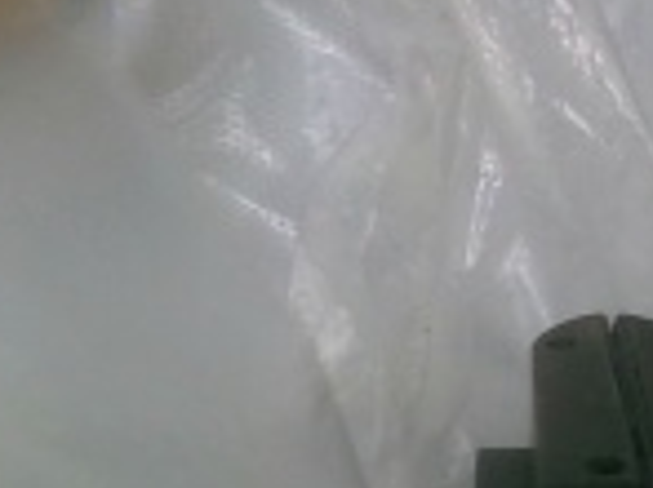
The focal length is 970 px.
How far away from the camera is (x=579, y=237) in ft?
0.388

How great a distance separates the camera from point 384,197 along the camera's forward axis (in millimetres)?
124

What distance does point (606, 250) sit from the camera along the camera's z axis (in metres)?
0.117

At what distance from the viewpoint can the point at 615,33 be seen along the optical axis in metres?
0.129

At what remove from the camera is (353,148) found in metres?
0.128

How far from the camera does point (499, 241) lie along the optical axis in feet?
0.392

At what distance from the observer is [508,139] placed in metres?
0.123

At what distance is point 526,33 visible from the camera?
0.418 ft
